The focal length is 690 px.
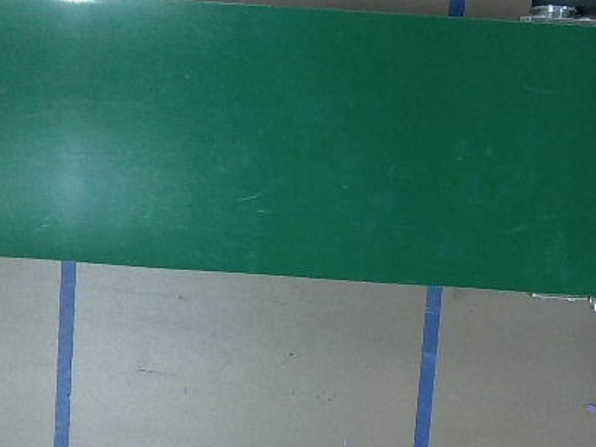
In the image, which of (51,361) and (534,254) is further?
(51,361)

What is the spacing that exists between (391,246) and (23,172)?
0.690ft

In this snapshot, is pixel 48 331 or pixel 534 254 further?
pixel 48 331

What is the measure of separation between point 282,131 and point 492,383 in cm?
22.4

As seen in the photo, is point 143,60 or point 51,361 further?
point 51,361

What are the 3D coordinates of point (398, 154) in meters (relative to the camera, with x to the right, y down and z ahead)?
(0.056, -0.039, 0.381)

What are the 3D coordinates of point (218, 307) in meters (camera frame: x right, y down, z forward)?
(-0.053, 0.056, 0.471)

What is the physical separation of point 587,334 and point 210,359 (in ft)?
0.83

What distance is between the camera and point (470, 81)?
37.2 centimetres

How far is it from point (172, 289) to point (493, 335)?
0.22 m

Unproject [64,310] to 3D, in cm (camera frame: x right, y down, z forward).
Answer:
(-15.5, 5.8, 48.2)

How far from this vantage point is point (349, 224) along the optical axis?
0.39 m

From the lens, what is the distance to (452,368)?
1.507 ft

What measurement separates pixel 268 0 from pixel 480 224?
0.650 ft

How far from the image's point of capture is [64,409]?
49.1 cm

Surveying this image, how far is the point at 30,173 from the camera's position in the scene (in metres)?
0.40

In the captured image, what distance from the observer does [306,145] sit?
38.6cm

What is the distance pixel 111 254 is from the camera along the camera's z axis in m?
0.40

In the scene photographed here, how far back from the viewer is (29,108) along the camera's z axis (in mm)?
398

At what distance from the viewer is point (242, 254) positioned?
0.40m

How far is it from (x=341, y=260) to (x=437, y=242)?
0.180 feet
